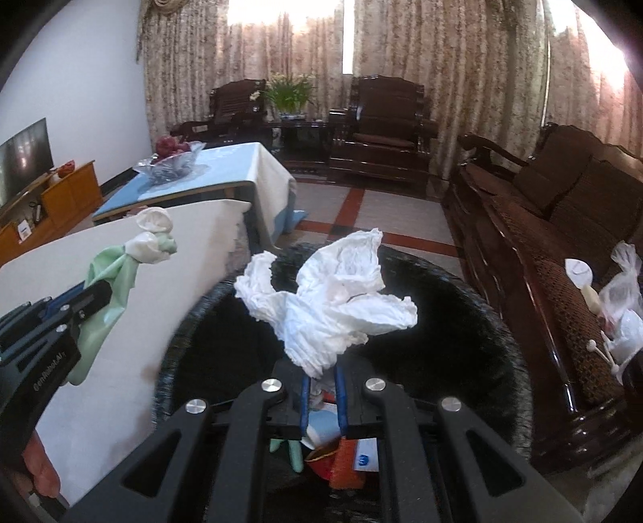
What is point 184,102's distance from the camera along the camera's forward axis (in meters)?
2.397

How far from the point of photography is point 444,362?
10.64 inches

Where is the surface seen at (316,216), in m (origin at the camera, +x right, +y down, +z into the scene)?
(-0.036, -0.362, 1.507)

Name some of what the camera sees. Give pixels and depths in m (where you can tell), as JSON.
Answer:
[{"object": "black bin", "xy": [502, 322]}, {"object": "crumpled white tissue", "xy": [333, 298], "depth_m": 0.110}, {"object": "sofa", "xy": [543, 225]}]

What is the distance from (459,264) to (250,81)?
106.93 inches

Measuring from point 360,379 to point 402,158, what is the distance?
194.1cm

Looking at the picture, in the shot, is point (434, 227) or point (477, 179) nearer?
point (477, 179)

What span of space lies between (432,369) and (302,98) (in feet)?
7.393

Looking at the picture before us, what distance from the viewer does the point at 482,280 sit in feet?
2.826

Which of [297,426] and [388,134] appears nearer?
[297,426]

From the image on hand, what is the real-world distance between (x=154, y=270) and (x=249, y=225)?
38.2 cm

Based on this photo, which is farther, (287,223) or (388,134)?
(388,134)

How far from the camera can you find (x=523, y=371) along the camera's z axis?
164 millimetres

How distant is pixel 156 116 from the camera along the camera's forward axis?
255.6 cm

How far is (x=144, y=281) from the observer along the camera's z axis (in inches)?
11.85

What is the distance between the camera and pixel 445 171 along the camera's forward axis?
2.293 m

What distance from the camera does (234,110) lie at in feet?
7.239

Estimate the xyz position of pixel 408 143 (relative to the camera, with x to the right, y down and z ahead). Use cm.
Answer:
(70.2, -106.0, 171.7)
